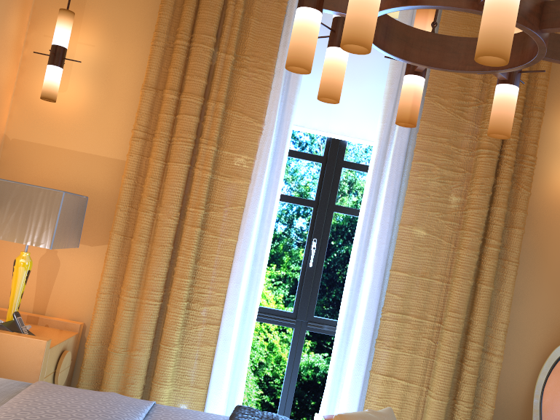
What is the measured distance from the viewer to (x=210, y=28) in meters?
3.81

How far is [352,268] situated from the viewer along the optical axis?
391cm

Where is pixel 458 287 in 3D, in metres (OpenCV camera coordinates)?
(1.06, 0.46, 3.79)

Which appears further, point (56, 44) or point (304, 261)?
point (304, 261)

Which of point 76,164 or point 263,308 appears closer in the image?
point 76,164

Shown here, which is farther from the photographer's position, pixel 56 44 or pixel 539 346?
pixel 539 346

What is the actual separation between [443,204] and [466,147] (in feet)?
1.24

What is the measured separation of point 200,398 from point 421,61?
2.38 metres

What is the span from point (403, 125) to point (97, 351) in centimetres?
223

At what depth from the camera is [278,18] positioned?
3888 mm

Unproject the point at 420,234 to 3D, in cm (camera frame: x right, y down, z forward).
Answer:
(85, 15, 387)

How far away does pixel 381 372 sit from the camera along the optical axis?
3.83 meters

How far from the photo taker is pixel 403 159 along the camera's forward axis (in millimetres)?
3890

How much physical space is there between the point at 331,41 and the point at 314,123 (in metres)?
1.81

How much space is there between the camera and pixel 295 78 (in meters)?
3.93

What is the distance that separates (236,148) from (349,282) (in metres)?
1.06

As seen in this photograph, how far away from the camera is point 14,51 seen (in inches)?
152

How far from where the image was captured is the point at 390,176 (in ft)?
12.7

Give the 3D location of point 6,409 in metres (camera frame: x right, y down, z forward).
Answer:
(-1.00, 0.73, 2.39)

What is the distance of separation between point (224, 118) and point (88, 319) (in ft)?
4.80

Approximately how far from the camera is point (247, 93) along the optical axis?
3.85 m
